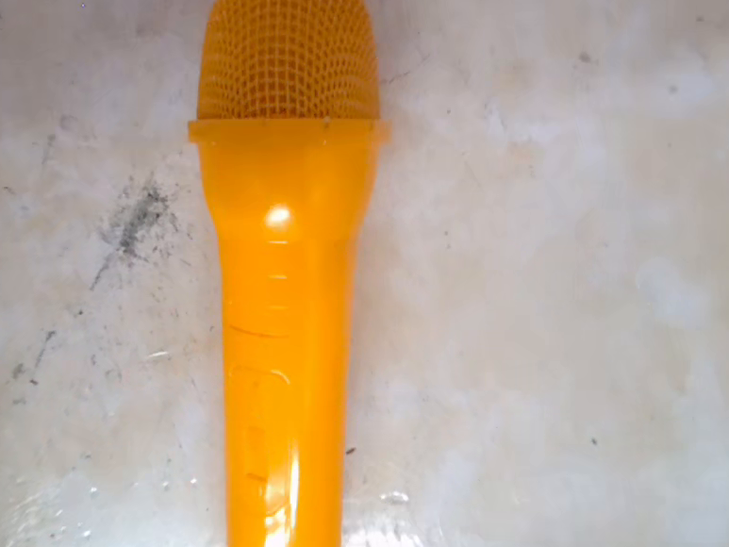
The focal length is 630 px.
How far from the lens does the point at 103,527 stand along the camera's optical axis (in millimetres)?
189

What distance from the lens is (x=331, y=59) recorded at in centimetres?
14.5

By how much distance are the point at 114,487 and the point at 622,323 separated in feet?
0.54

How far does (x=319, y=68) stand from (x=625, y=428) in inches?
5.81

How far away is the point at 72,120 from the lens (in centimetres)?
17.2

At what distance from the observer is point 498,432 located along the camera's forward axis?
0.690ft

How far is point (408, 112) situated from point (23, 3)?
115mm

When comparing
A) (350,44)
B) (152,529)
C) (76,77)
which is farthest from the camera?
(152,529)

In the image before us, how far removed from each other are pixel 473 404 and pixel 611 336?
0.152 feet

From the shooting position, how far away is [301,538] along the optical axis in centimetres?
17.0

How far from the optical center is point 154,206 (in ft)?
0.59

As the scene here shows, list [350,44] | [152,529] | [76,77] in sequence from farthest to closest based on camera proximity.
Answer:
[152,529]
[76,77]
[350,44]

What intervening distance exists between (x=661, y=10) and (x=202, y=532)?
201 millimetres

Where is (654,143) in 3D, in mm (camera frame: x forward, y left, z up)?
(208, -83, 36)

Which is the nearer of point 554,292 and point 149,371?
point 149,371

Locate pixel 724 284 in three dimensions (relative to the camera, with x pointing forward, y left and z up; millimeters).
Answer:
(218, -107, -3)

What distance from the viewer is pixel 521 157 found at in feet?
0.66

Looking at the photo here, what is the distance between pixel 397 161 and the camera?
0.19 m

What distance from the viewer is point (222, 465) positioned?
19.4cm

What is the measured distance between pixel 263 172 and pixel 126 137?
0.06m

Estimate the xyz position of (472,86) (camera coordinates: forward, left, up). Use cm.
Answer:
(19.5, -2.9, 5.1)

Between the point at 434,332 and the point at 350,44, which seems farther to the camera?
the point at 434,332

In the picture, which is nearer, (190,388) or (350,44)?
(350,44)
